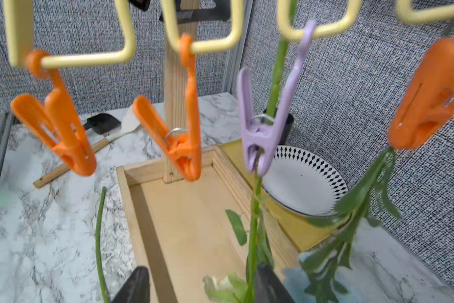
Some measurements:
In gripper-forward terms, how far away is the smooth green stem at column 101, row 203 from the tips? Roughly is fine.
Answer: I'd say 29cm.
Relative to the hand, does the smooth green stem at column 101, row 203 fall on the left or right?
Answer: Hmm, left.
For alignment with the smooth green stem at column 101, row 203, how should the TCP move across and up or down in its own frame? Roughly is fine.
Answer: It's 20cm to the left and 20cm down in the gripper's frame.
